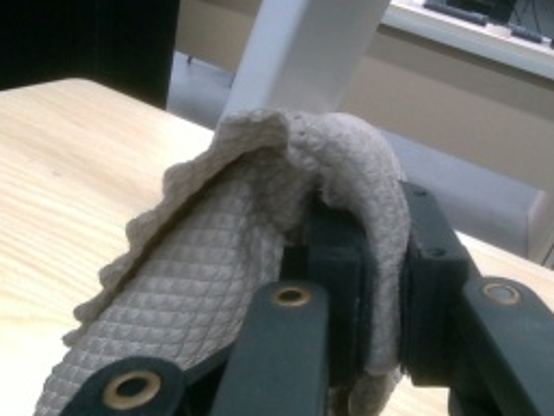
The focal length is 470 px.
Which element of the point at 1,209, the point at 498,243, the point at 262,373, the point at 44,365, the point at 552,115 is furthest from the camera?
the point at 498,243

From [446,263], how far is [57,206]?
1.349 ft

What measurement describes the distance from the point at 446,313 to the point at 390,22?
159.9 cm

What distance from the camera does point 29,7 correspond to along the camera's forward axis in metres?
1.046

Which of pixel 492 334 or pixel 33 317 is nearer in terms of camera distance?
pixel 492 334

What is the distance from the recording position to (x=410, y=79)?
156.9 centimetres

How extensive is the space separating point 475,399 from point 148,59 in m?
1.461

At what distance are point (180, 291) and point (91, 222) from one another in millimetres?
352

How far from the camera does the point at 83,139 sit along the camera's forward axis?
532 millimetres

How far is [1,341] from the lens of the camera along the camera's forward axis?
0.997 feet

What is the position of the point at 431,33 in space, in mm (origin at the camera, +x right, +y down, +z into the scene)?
(501, -564, 1455)

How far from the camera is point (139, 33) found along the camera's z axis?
52.18 inches

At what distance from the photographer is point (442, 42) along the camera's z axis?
1.468 meters

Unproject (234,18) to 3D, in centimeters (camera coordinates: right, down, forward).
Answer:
(-15.7, -72.3, 178.8)

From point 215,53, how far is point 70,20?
2.696 ft

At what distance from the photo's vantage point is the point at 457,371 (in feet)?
0.241

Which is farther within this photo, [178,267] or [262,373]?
[178,267]

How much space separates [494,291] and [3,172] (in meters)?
0.478

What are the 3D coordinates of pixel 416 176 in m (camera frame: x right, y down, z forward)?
(0.683, -0.153, 2.233)

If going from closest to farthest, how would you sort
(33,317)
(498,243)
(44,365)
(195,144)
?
(44,365) < (33,317) < (195,144) < (498,243)

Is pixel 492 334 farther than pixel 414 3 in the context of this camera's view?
No

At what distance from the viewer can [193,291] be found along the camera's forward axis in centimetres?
9.1

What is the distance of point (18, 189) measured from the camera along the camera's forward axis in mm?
435
